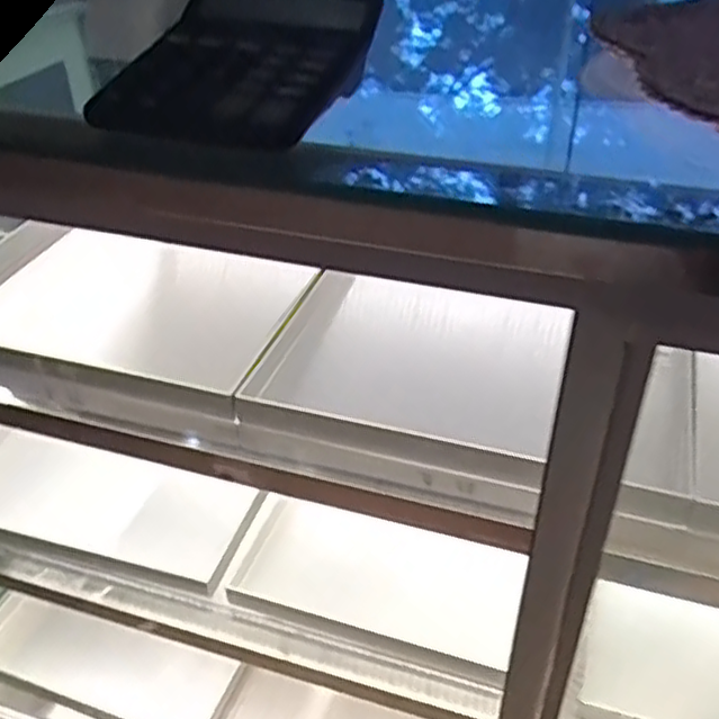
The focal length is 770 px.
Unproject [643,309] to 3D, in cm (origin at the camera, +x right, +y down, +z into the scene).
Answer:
(12.1, -2.1, 32.7)

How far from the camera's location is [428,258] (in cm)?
35.0

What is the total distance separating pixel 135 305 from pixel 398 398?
2.616 ft

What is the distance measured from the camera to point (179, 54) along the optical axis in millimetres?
415

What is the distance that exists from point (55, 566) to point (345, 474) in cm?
42.0

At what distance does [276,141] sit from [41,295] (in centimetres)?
114.4

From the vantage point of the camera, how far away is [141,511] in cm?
105.2

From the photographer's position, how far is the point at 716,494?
2.372 ft

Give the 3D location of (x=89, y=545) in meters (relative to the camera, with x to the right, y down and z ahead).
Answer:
(-0.379, 0.261, 1.080)

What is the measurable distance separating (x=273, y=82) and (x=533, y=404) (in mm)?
319

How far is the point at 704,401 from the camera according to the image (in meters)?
0.643

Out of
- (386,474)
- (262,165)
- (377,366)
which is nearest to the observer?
(262,165)

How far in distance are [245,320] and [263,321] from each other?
31mm

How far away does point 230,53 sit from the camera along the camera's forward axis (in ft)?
1.356

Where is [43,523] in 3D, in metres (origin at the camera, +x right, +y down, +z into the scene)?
(-0.442, 0.230, 1.078)

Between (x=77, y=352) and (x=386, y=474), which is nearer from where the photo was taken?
(x=386, y=474)

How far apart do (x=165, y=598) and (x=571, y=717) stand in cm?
41.5

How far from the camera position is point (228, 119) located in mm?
370

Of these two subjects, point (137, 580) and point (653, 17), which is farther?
point (137, 580)

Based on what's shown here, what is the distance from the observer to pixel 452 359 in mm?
629

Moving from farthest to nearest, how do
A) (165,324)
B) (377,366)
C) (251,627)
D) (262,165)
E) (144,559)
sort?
(165,324)
(144,559)
(251,627)
(377,366)
(262,165)

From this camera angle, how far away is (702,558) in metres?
0.512

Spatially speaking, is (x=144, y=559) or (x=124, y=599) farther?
(x=144, y=559)
